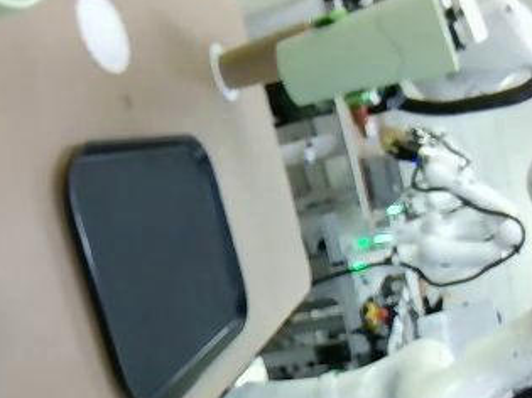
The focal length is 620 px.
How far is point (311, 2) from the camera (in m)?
3.50
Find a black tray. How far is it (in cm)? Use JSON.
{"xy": [146, 204], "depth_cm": 63.9}
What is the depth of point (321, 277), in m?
2.56
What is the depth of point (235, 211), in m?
0.89
